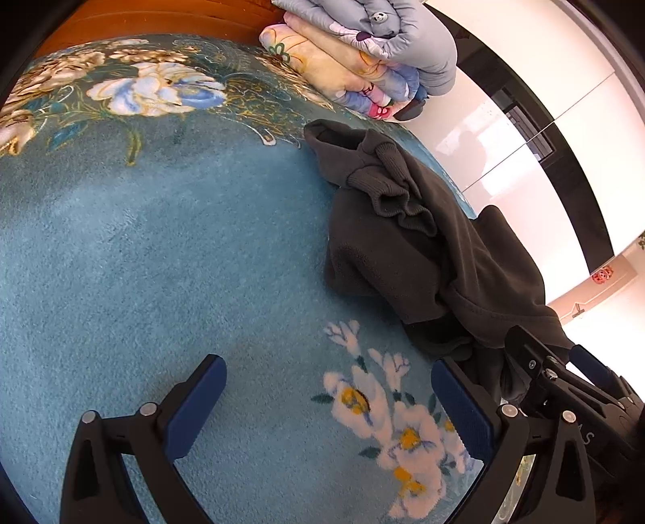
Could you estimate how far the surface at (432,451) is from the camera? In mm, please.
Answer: 168 millimetres
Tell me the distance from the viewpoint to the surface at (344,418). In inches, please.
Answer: 5.6 inches
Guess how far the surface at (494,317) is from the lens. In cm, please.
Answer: 17.4 centimetres
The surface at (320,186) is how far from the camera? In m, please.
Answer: 0.256 metres
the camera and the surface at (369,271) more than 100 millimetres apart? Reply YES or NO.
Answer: YES
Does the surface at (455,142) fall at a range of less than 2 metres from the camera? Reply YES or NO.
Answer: YES
